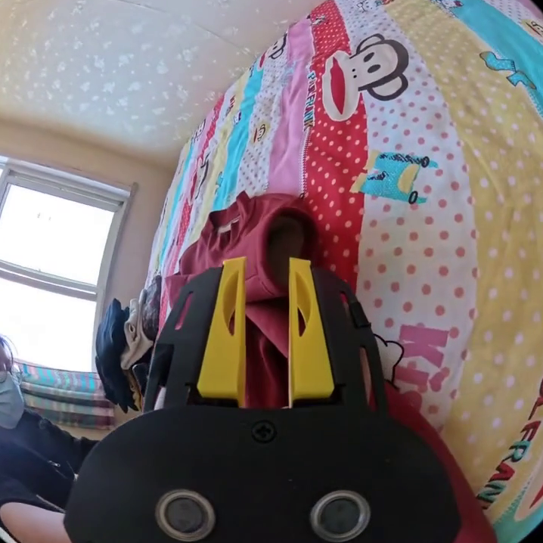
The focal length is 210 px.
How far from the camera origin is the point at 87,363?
1378 mm

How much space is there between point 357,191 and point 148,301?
0.923 metres

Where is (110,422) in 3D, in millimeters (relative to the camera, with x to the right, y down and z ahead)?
(-1351, 1294, 1193)

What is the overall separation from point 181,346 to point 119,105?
5.120ft

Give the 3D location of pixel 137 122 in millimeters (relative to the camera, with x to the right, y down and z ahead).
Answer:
(-877, -981, 1003)

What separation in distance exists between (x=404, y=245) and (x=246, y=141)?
477 millimetres

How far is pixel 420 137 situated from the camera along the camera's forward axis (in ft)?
0.527

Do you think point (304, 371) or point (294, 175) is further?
point (294, 175)

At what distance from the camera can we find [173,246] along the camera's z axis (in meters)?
0.830

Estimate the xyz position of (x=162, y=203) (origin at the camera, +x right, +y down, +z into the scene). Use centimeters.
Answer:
(-92.0, -56.9, 158.0)

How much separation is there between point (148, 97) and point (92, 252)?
54.94 inches

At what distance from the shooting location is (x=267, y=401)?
0.685 feet

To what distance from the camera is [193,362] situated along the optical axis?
0.218 feet

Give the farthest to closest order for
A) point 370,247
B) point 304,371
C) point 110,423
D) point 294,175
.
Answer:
1. point 110,423
2. point 294,175
3. point 370,247
4. point 304,371

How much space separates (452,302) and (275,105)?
52.3 centimetres

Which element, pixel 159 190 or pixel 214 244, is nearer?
pixel 214 244

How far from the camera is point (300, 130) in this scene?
32.1cm

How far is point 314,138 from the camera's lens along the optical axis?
0.288 metres

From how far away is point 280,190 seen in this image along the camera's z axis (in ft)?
1.112

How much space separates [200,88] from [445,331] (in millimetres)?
1251

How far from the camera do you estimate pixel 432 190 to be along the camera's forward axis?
0.150 meters

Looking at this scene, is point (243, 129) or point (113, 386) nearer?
point (243, 129)

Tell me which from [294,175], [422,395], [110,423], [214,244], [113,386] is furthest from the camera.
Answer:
[110,423]
